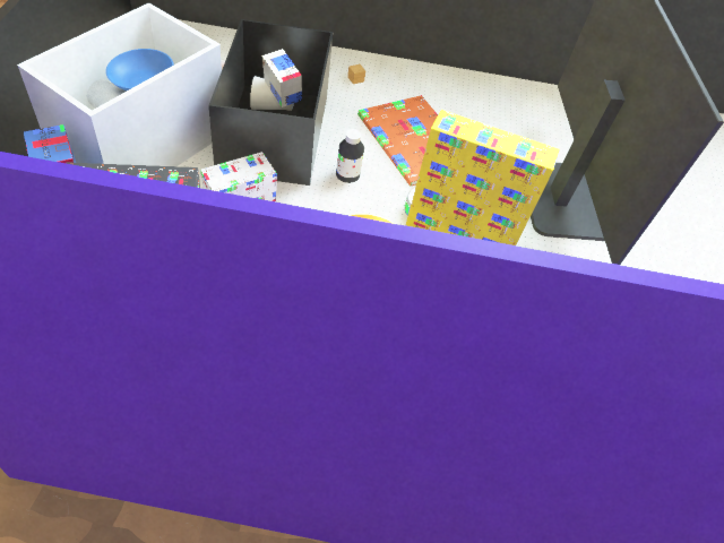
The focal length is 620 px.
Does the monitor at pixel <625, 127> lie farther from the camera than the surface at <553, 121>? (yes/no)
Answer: No.
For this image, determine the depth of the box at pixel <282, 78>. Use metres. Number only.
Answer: 1.28
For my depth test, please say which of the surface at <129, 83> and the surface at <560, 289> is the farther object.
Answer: surface at <129, 83>
